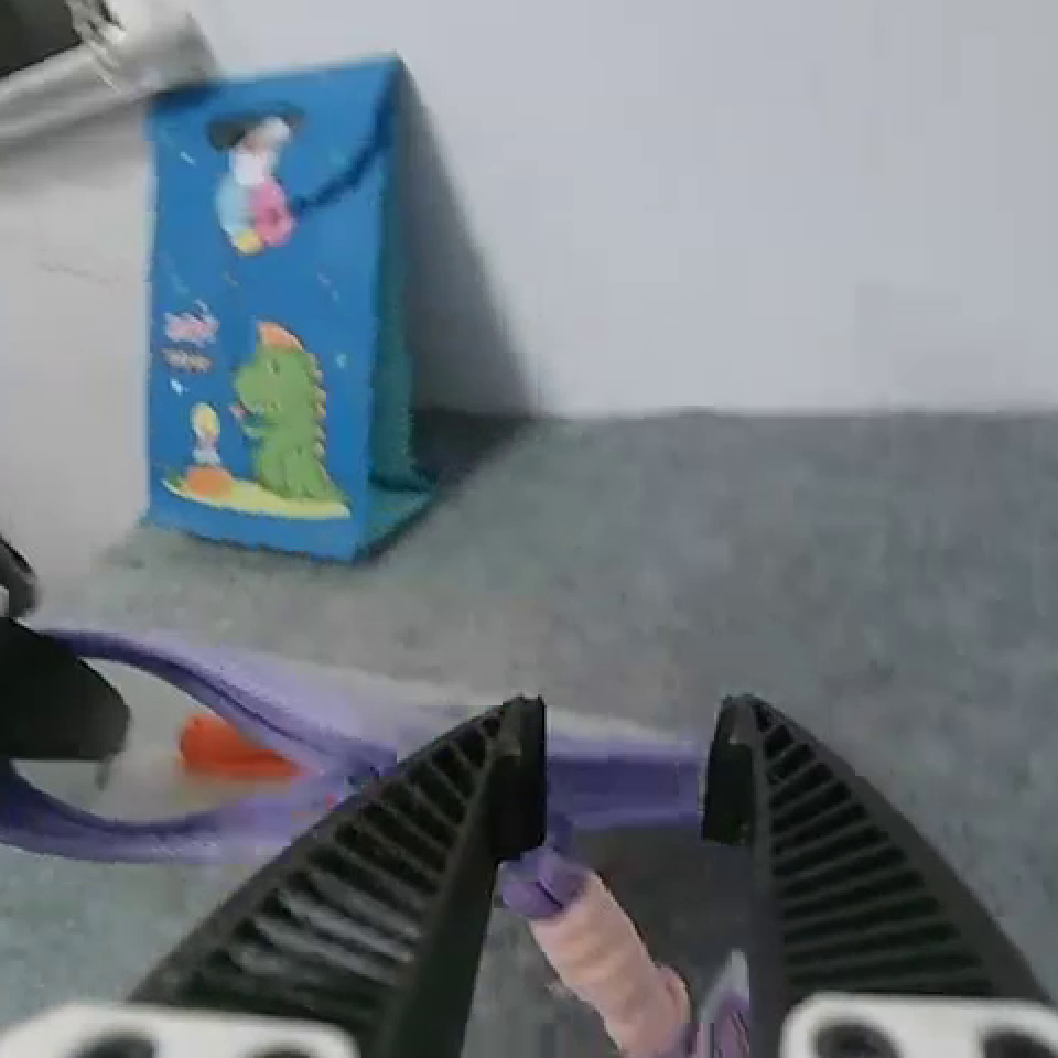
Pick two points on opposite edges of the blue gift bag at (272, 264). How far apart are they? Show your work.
Physical span ≈ 26.0 cm
Opposite edges: (259, 80), (294, 550)
Span in pixels = √((294 − 259)² + (550 − 80)²) = 471 px
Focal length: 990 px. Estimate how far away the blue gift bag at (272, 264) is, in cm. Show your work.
Distance from the camera = focal length × physical span / span in pixels = 990 × 26.0 / 471 = 54.6 cm
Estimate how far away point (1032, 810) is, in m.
0.298
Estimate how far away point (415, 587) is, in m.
0.504
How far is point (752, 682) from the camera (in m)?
0.376
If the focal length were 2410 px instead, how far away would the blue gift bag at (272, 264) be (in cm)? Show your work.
Distance from the camera = focal length × physical span / span in pixels = 2410 × 26.0 / 471 = 133.0 cm
